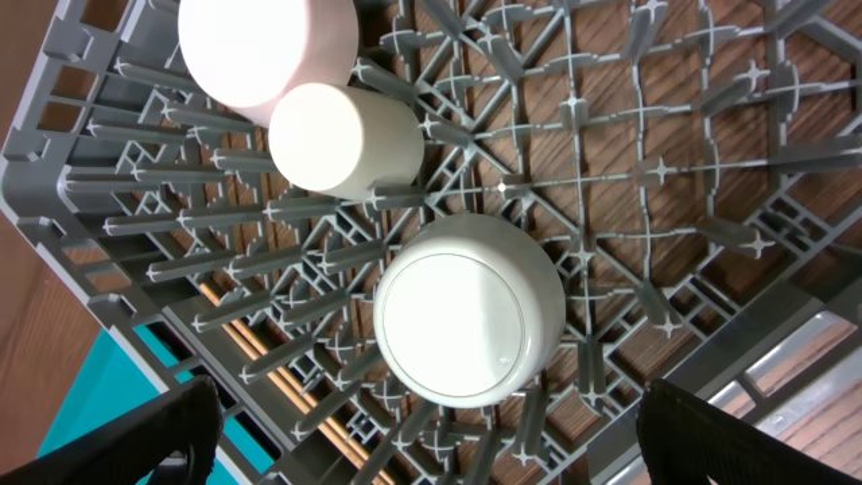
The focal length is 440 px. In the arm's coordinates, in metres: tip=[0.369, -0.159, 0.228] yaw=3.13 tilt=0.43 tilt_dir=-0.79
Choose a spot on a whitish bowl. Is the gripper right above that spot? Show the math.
Whitish bowl: pixel (465, 317)
Going straight down, the gripper lands at: (511, 274)
Error right in the picture ~ -0.024 m
Error up in the picture ~ -0.025 m
Picture right, in the arm's axes = (cos(yaw), sin(yaw)) = (cos(3.13), sin(3.13)) = (-1.000, 0.012)
Picture up, in the arm's axes = (-sin(yaw), cos(yaw)) = (-0.012, -1.000)
Move = error right * picture right + error up * picture up = -0.024 * (-1.000, 0.012) + (-0.025) * (-0.012, -1.000) = (0.024, 0.025) m
Goal = tip + move = (0.369, -0.159) + (0.024, 0.025) = (0.393, -0.134) m
Length of the move = sqrt(0.024**2 + 0.025**2) = 0.035 m
Lined up (within 0.02 m)? 0.035 >= 0.02, so no
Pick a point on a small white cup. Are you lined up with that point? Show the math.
Small white cup: pixel (344, 135)
Going straight down, the gripper lands at: (511, 274)
Error right in the picture ~ -0.086 m
Error up in the picture ~ 0.071 m
Picture right, in the arm's axes = (cos(yaw), sin(yaw)) = (cos(3.13), sin(3.13)) = (-1.000, 0.012)
Picture up, in the arm's axes = (-sin(yaw), cos(yaw)) = (-0.012, -1.000)
Move = error right * picture right + error up * picture up = -0.086 * (-1.000, 0.012) + 0.071 * (-0.012, -1.000) = (0.085, -0.072) m
Goal = tip + move = (0.369, -0.159) + (0.085, -0.072) = (0.454, -0.231) m
Length of the move = sqrt(0.085**2 + (-0.072)**2) = 0.111 m
Lined up (within 0.02 m)? 0.111 >= 0.02, so no
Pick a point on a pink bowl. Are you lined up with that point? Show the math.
Pink bowl: pixel (263, 47)
Going straight down, the gripper lands at: (511, 274)
Error right in the picture ~ -0.149 m
Error up in the picture ~ 0.126 m
Picture right, in the arm's axes = (cos(yaw), sin(yaw)) = (cos(3.13), sin(3.13)) = (-1.000, 0.012)
Picture up, in the arm's axes = (-sin(yaw), cos(yaw)) = (-0.012, -1.000)
Move = error right * picture right + error up * picture up = -0.149 * (-1.000, 0.012) + 0.126 * (-0.012, -1.000) = (0.147, -0.128) m
Goal = tip + move = (0.369, -0.159) + (0.147, -0.128) = (0.516, -0.287) m
Length of the move = sqrt(0.147**2 + (-0.128)**2) = 0.195 m
Lined up (within 0.02 m)? 0.195 >= 0.02, so no
